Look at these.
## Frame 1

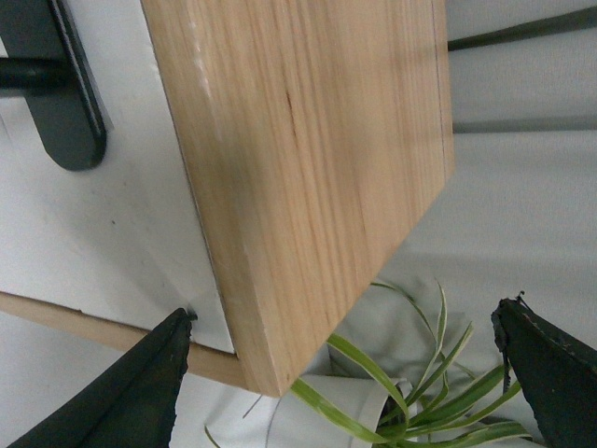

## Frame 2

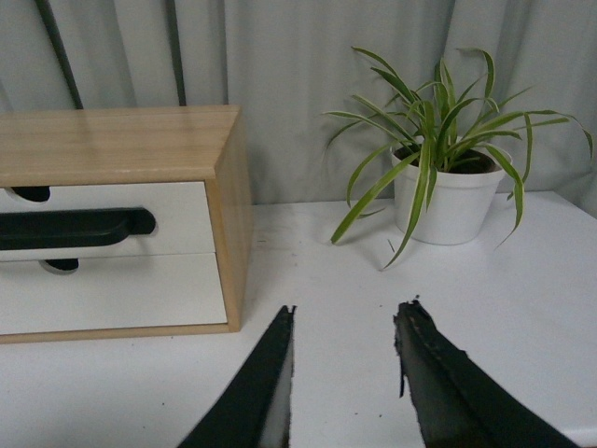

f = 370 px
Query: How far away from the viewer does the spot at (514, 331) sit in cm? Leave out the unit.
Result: 43.1
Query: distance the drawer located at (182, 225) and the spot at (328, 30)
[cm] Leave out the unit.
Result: 37.8
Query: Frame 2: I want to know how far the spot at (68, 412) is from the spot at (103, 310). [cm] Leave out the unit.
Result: 10.1
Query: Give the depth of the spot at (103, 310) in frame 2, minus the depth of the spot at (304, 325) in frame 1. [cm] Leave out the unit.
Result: 30.3
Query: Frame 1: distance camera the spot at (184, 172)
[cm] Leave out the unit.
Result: 7.9
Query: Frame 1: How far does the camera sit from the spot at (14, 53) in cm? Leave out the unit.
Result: 8.9
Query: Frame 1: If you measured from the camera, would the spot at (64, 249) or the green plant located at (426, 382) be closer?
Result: spot at (64, 249)
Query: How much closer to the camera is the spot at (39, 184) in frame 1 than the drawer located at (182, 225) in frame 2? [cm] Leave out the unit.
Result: 23.9
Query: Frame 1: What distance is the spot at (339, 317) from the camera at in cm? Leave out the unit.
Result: 11.9
